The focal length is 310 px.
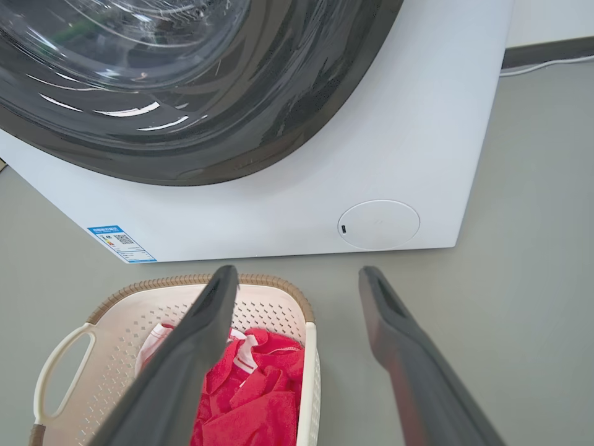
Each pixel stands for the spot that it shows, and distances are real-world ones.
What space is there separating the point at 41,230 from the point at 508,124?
1156 millimetres

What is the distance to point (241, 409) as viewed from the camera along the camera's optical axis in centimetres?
33.2

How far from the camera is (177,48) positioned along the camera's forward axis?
275 millimetres

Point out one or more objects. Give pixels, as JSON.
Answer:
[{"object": "pale cable", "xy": [576, 60]}]

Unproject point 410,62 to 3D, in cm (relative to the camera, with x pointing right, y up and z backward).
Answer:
(9.5, 13.5, -25.3)

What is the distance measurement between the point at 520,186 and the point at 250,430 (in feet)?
1.760

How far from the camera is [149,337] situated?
0.420 meters

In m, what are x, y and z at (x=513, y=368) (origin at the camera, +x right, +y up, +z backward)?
(0.254, -0.171, -0.351)

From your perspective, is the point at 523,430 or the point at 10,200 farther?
the point at 10,200

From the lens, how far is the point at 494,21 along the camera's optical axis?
223 millimetres

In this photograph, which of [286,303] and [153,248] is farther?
[153,248]

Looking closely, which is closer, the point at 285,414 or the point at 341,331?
the point at 285,414

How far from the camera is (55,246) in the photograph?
0.739 m

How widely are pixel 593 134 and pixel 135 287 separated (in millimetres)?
787

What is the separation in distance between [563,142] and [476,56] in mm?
441

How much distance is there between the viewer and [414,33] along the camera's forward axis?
0.777ft

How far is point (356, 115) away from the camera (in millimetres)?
297

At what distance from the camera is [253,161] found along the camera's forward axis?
1.056 ft
